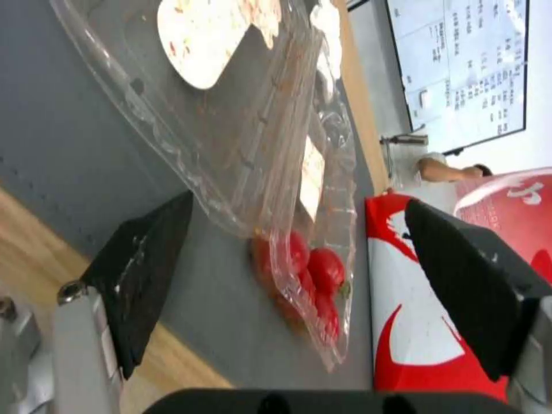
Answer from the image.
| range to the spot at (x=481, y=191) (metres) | 0.301 |
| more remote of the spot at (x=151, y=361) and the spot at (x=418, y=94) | spot at (x=418, y=94) |
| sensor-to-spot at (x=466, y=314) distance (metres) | 0.090 |
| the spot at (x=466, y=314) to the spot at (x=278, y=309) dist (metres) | 0.109 |
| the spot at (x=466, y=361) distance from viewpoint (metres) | 0.283 |
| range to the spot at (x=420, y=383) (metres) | 0.304 |
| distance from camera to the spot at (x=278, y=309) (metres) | 0.178 |
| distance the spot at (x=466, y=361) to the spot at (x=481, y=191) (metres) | 0.136 |
